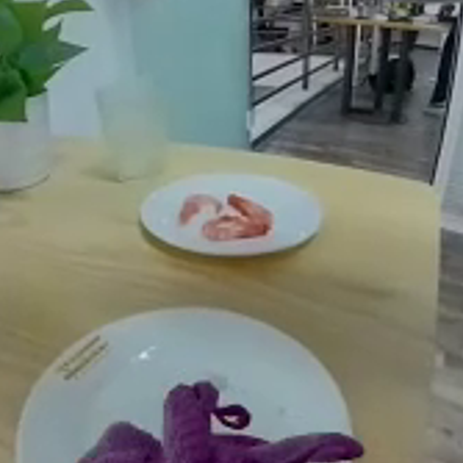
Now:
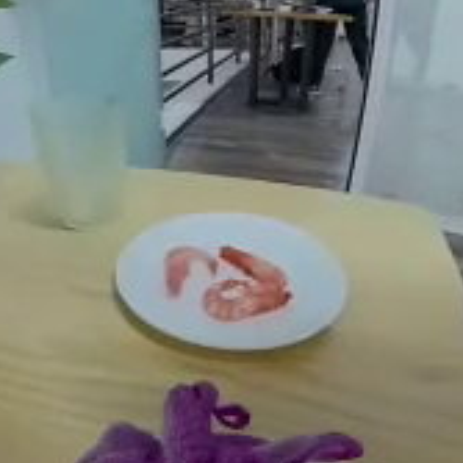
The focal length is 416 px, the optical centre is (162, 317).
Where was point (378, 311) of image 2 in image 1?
[343, 247]
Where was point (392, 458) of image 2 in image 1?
[310, 333]
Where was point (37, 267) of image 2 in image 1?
[90, 204]
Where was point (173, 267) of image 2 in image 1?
[188, 206]
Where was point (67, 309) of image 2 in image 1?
[104, 228]
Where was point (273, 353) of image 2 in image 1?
[243, 259]
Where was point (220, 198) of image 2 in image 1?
[247, 167]
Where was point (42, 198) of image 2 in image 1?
[107, 161]
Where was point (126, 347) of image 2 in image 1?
[140, 252]
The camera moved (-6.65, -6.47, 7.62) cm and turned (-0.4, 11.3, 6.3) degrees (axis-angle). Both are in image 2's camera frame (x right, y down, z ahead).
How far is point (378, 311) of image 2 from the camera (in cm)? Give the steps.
Same point in image 1: (343, 247)
Lens distortion: too large to triangulate
Depth by eye ≈ 24.8 cm
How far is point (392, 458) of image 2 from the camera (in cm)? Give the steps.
Same point in image 1: (310, 333)
Lens distortion: too large to triangulate
Depth by eye ≈ 17.3 cm
